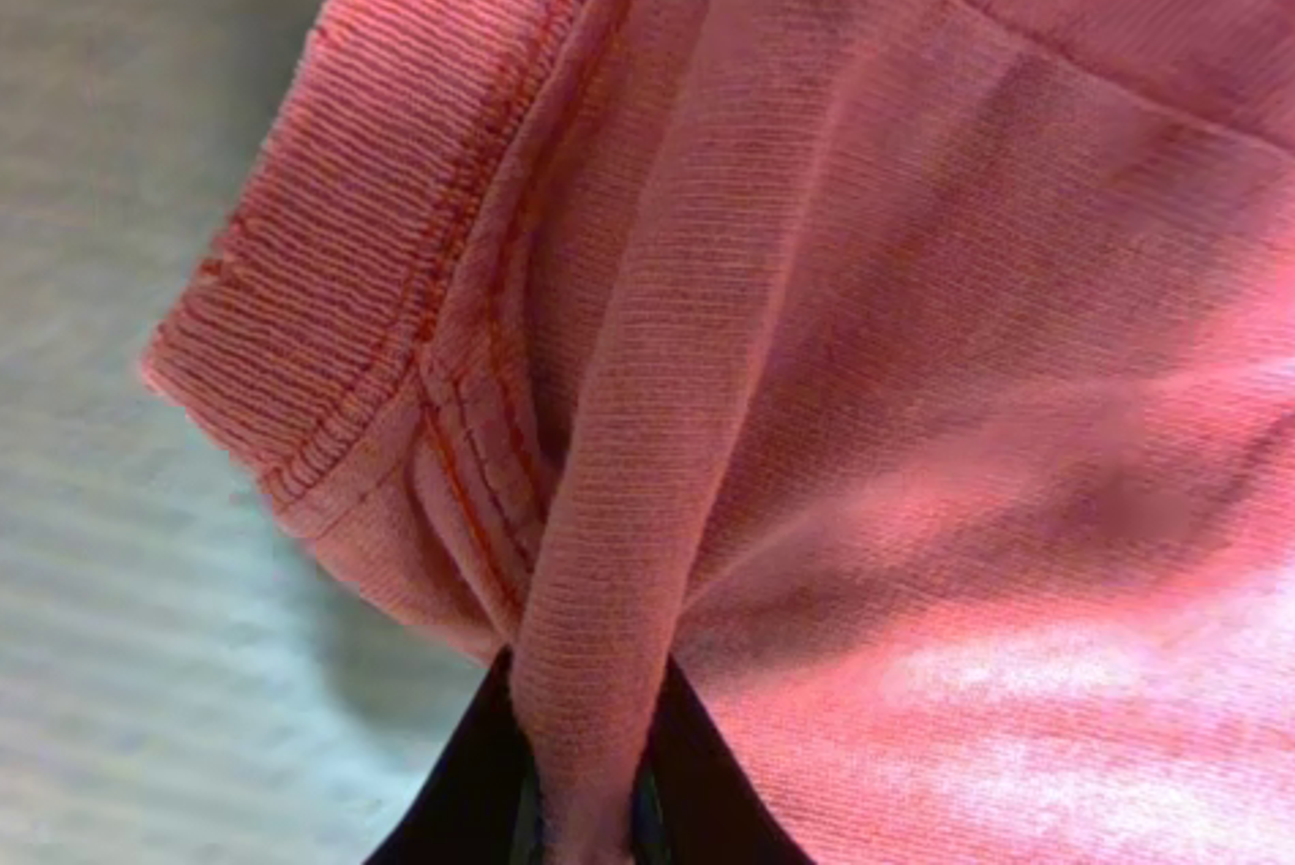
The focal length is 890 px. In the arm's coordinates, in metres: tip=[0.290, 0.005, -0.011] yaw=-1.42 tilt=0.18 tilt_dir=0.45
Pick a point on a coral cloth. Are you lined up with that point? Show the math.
Coral cloth: pixel (606, 672)
Spot straight below the gripper: (576, 688)
Offset right in the image ~ 0.004 m
Offset up in the image ~ 0.013 m
Image right, in the arm's axes = (cos(yaw), sin(yaw)) = (cos(-1.42), sin(-1.42)) = (0.150, -0.989)
Image up, in the arm's axes = (-sin(yaw), cos(yaw)) = (0.989, 0.150)
Move = offset right * image right + offset up * image up = 0.004 * (0.150, -0.989) + 0.013 * (0.989, 0.150) = (0.013, -0.002) m
Goal = tip + move = (0.290, 0.005) + (0.013, -0.002) = (0.303, 0.003) m
Length of the move = sqrt(0.013**2 + (-0.002)**2) = 0.013 m
Lined up (within 0.02 m)? 0.013 < 0.02, so yes
